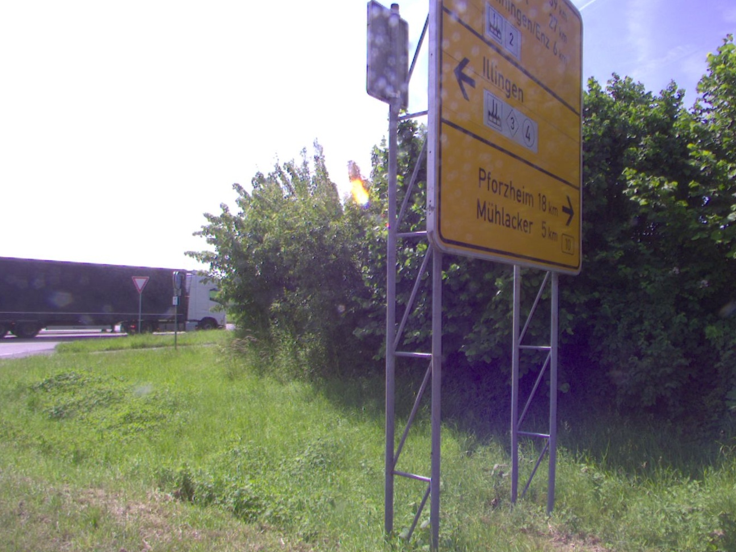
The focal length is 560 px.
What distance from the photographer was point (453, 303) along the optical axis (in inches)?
326

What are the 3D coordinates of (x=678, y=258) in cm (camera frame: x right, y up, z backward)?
(433, 24, -743)

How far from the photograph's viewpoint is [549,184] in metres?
4.97

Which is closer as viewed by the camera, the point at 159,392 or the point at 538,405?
the point at 538,405

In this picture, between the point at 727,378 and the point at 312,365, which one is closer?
the point at 727,378

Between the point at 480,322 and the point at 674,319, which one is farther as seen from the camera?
the point at 480,322

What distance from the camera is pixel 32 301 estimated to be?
30.7 meters

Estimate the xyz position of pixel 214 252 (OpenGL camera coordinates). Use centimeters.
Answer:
(-431, 63, -1643)

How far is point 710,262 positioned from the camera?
6.83 meters

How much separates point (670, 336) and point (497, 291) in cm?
231

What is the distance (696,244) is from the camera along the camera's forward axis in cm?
671

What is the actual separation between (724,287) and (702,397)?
1.39m

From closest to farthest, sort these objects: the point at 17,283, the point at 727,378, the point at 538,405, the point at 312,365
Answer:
the point at 727,378
the point at 538,405
the point at 312,365
the point at 17,283

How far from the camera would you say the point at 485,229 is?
4.04 meters

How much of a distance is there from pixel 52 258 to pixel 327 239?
86.1 ft

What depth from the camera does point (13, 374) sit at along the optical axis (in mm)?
13230

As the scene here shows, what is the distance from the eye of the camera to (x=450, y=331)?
26.5 ft

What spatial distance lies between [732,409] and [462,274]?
370 centimetres

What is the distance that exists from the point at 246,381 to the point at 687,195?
8491 mm

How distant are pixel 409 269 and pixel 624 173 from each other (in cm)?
335

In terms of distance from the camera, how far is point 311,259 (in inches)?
448

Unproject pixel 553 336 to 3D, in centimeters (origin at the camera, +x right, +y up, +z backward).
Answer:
(242, -75, -705)

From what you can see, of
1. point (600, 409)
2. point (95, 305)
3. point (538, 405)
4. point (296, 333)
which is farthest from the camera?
point (95, 305)
